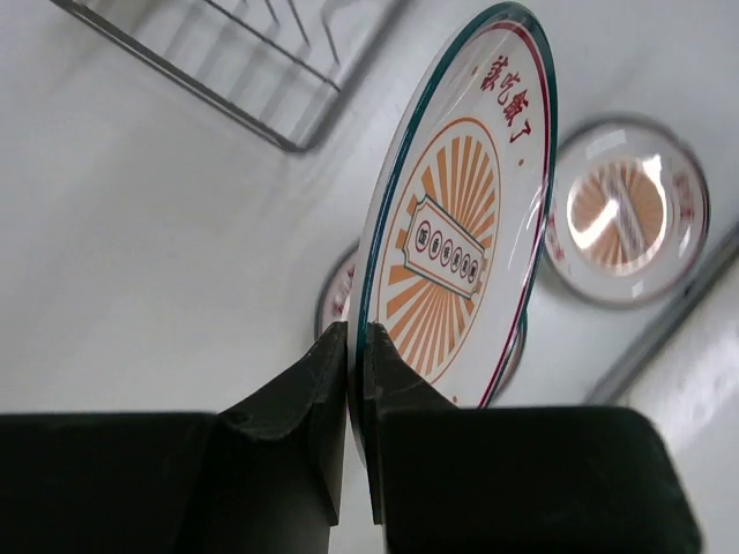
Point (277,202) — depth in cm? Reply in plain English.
It's about 41.2 cm away.
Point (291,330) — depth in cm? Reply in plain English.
It's about 42.2 cm away.
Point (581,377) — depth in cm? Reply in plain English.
It's about 46.1 cm away.
